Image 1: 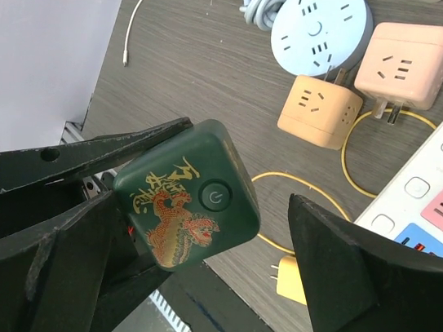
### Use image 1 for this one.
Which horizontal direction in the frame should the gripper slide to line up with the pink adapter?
Right

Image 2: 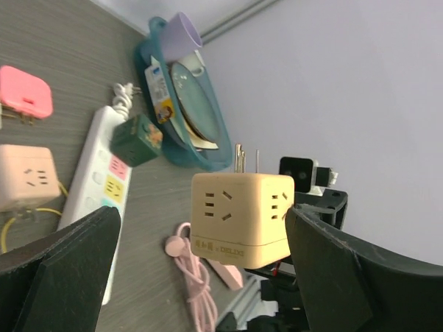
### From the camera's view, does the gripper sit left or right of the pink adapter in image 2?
Right

